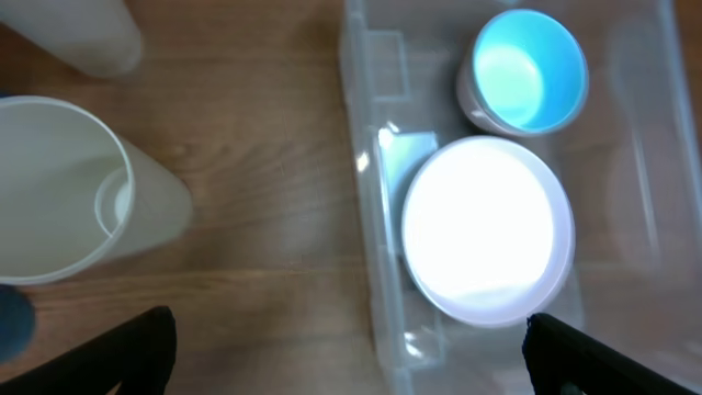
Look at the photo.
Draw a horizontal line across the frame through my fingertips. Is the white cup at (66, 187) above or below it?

Above

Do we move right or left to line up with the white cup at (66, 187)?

Left

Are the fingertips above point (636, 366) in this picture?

Yes

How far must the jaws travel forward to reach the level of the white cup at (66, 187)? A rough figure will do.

6 in

